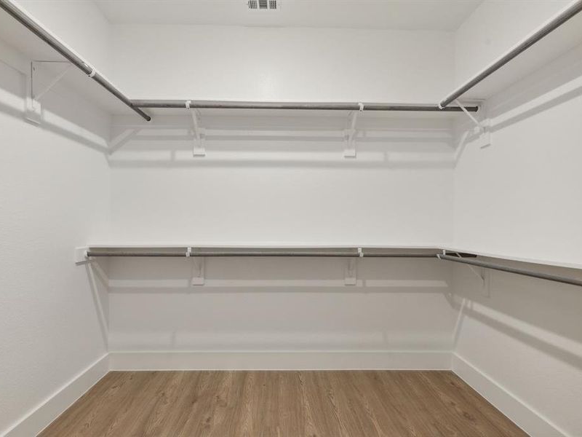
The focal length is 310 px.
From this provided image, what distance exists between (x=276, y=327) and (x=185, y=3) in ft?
8.42

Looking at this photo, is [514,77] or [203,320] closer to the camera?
[514,77]

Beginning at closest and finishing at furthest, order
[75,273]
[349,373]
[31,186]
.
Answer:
1. [31,186]
2. [75,273]
3. [349,373]

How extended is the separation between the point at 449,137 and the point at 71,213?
292 centimetres

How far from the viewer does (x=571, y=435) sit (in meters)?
1.54

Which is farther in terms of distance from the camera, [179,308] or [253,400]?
[179,308]

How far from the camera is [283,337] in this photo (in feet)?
8.22

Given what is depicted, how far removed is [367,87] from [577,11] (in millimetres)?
1440

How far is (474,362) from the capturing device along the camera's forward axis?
89.7 inches

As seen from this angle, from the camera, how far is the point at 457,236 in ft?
8.33

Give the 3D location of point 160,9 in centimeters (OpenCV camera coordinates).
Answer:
(-98, -157, 228)

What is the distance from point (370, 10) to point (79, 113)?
2.24 m

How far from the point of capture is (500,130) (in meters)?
2.05

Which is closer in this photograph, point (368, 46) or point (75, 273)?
point (75, 273)

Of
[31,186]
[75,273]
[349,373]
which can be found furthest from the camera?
[349,373]

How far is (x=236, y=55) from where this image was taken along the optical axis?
2491 mm

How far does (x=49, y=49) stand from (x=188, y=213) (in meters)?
1.32

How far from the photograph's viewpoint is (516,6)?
75.1 inches

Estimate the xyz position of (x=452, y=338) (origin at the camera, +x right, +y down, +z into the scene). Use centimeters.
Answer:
(133, 99, 255)

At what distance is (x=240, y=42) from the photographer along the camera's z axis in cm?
249

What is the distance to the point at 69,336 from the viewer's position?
6.39 ft

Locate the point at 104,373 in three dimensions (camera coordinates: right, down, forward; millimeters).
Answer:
(-1447, 1204, 2339)

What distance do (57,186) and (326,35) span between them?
2275 mm
